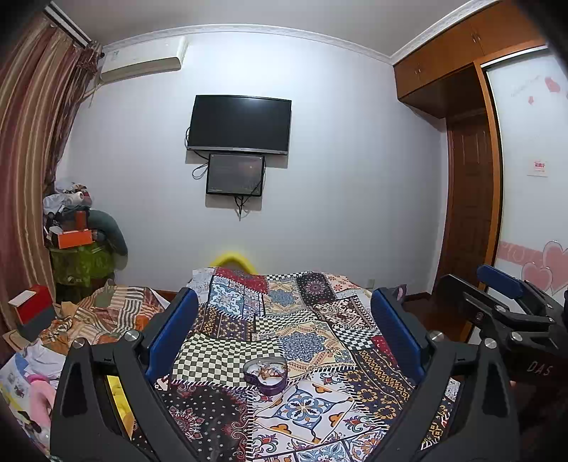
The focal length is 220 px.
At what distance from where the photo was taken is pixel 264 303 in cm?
82.2

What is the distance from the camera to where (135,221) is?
55.94 inches

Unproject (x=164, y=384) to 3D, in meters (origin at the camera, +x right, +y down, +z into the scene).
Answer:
(-0.264, 0.342, 0.334)

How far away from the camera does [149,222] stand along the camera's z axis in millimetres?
1448

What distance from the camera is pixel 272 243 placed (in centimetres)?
164.8

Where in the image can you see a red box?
(32, 302)

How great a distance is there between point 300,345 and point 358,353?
6.17 inches

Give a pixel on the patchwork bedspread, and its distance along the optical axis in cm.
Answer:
(301, 320), 66.0 cm

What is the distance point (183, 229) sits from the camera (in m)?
1.509

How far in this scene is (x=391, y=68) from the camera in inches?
63.02

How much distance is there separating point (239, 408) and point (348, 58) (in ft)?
7.831

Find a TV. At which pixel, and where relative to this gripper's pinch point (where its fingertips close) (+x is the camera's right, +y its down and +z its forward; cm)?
(239, 123), offset (-32.0, -79.0, 127.7)

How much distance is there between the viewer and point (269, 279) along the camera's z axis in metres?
1.069

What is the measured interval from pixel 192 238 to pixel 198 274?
75.6 centimetres

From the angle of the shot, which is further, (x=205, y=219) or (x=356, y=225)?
(x=356, y=225)

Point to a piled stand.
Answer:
(78, 249)

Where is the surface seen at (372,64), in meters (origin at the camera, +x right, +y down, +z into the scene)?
(0.865, -1.622, 1.564)

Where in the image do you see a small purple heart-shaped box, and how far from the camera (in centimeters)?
(265, 375), 39.0 centimeters

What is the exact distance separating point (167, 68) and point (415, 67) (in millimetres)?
2166

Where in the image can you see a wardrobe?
(525, 178)

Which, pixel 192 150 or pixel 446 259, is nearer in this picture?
pixel 192 150

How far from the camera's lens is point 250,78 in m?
1.424

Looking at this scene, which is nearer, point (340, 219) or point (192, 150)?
point (192, 150)
